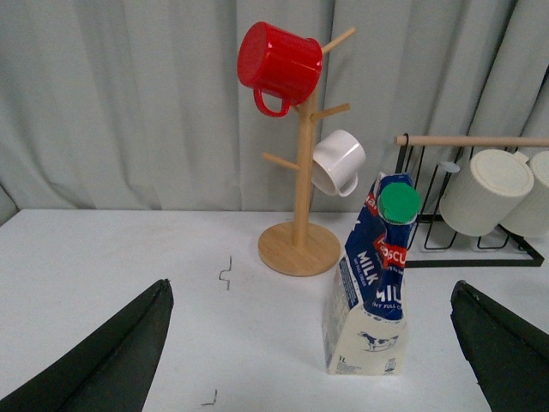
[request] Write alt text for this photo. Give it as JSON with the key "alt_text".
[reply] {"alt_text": "A wooden mug stand, a milk carton and a black wire rack with white cups on a white table in front of a pale curtain"}
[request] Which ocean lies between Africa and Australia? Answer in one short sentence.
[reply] The Indian Ocean lies between Africa and Australia.
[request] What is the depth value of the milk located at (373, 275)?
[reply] 28.7 cm
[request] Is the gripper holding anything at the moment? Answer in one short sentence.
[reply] No, the gripper is open and not holding anything.
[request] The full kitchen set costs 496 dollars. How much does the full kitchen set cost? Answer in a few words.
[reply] 496 dollars
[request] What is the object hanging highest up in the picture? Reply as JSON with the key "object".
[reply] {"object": "red mug"}
